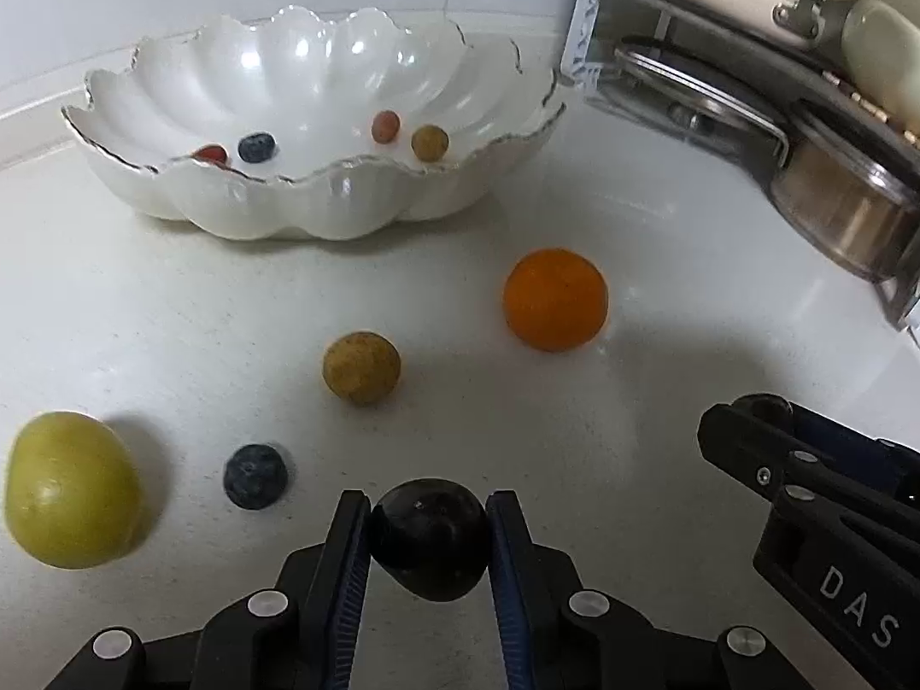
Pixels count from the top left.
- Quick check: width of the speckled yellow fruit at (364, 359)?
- 2.7 centimetres
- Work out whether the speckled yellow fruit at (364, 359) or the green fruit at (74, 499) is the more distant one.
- the speckled yellow fruit
